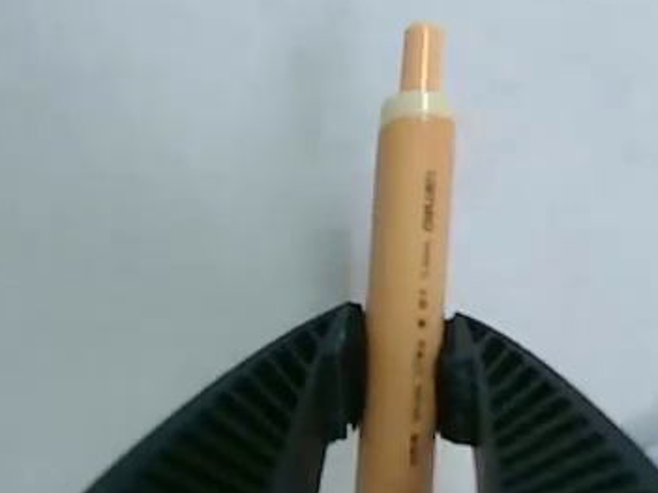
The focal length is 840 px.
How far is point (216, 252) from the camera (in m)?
0.15
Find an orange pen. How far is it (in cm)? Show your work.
Location: (415, 218)
Endpoints: (365, 334), (442, 338)
Size in the image = √((442 - 365)² + (338 - 334)²) = 77 px
Actual size ≈ 1.2 cm
Depth = focal length × actual size / size in the image = 840 × 1.2 / 77 = 13.1 cm
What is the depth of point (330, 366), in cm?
11.9
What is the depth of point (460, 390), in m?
0.12
